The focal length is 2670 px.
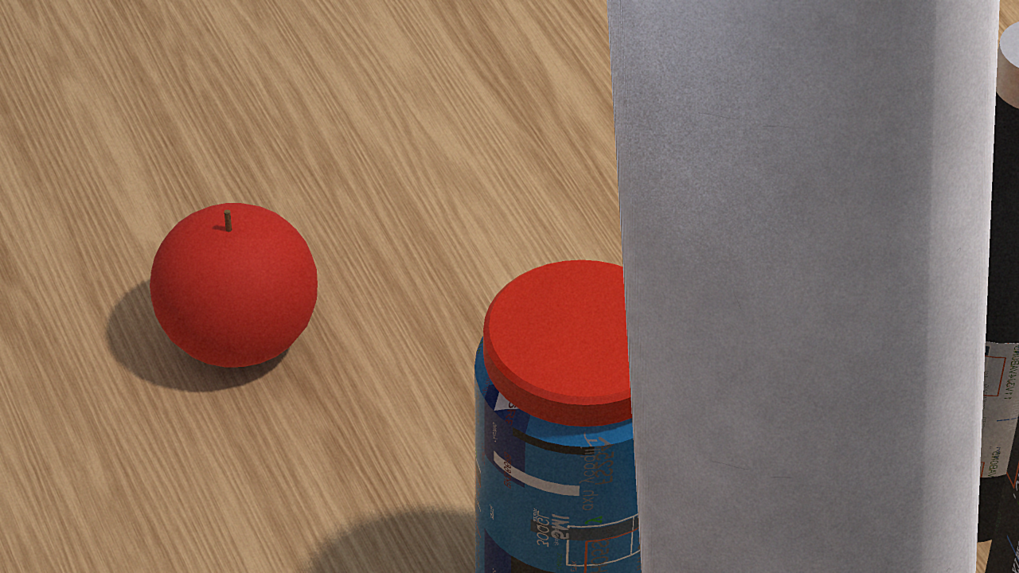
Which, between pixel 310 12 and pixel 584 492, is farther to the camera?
pixel 310 12

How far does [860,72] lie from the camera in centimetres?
44.0

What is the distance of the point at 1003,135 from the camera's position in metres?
0.93

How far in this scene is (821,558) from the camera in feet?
1.66

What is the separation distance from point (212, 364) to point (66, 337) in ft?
0.24

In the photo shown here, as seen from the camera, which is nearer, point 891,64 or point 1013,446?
point 891,64

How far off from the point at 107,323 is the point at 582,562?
0.28m

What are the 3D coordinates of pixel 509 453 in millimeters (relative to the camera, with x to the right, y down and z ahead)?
(0, 58, 931)

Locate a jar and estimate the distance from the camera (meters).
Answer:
[556, 426], 0.914 meters

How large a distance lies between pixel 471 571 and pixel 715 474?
1.807ft

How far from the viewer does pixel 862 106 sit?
44.4 centimetres

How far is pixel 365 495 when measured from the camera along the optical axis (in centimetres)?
107.0

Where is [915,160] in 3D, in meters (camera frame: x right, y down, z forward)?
(0.069, -0.022, 0.455)

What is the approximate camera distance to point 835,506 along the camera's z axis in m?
0.50

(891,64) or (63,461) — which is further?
(63,461)

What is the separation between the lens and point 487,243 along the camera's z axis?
117.2cm

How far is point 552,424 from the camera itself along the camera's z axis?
3.000ft

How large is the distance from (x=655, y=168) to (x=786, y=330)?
1.47 inches
